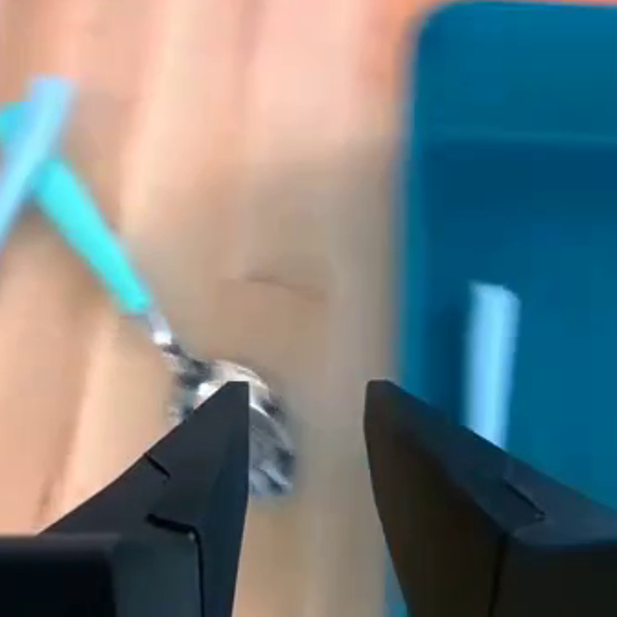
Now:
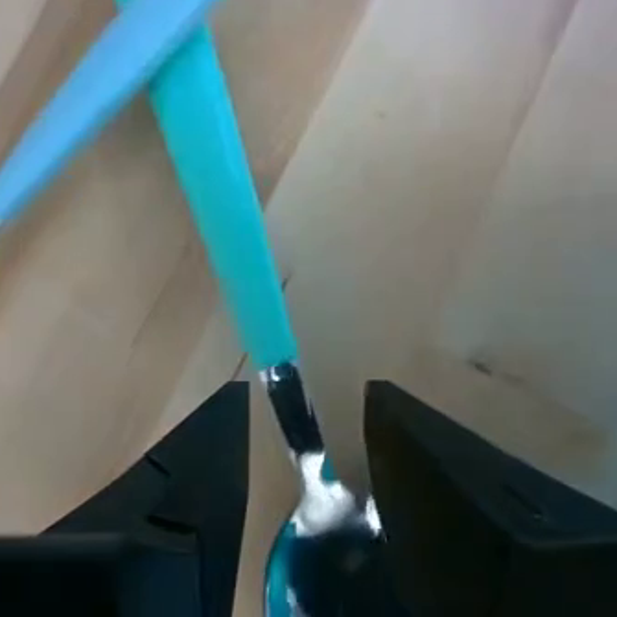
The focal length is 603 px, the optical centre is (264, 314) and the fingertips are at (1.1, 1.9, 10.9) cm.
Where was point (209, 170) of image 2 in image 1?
[77, 225]
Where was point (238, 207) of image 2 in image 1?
[100, 239]
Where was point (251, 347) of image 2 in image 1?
[126, 308]
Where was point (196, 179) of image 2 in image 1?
[71, 232]
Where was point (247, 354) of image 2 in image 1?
[127, 317]
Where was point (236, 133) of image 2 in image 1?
[88, 200]
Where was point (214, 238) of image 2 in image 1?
[91, 260]
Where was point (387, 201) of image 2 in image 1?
[182, 209]
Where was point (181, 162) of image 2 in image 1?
[60, 226]
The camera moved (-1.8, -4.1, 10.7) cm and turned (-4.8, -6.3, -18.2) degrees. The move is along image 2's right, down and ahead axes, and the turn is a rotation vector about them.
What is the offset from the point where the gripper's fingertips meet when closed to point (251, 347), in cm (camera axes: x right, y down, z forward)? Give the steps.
In image 1: (126, 308)
Lens distortion: small
Without the rotation = (126, 308) rotated by (4.8, 6.3, 18.2) degrees = (209, 227)
Shift in y = 227 − 347 = -120 px
Pixels from centre = 227 − 314 = -87 px
Depth = (focal length × move down − pixels from centre × move ahead) / shift = (603 × (-4.1) − (-87) × 10.7) / (-120) = (-2472.3 − (-930.9)) / (-120) = -1541.4 / (-120) = 12.8 cm
Right of the camera = (x − centre x) × depth / focal length = (251 − 264) × 12.8 / 603 = -0.3 cm
Down from the camera = (y − centre y) × depth / focal length = (347 − 314) × 12.8 / 603 = 0.7 cm
From the fingertips = (right, down, depth) − fingertips = (-0.3, 0.7, 12.8) − (1.1, 1.9, 10.9) = (-1.4, -1.2, 1.9) cm
Between the fingers? no
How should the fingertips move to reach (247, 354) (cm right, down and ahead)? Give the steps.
In image 1: (127, 317)
Lens distortion: small
Without the rotation = (127, 317) rotated by (4.8, 6.3, 18.2) degrees = (207, 235)
Shift in y = 235 − 354 = -119 px
Pixels from centre = 235 − 314 = -79 px
Depth = (focal length × move down − pixels from centre × move ahead) / shift = (603 × (-4.1) − (-79) × 10.7) / (-119) = (-2472.3 − (-845.3)) / (-119) = -1627 / (-119) = 13.7 cm
Right of the camera = (x − centre x) × depth / focal length = (247 − 264) × 13.7 / 603 = -0.4 cm
Down from the camera = (y − centre y) × depth / focal length = (354 − 314) × 13.7 / 603 = 0.9 cm
From the fingertips = (right, down, depth) − fingertips = (-0.4, 0.9, 13.7) − (1.1, 1.9, 10.9) = (-1.5, -1.0, 2.8) cm
Between the fingers? no
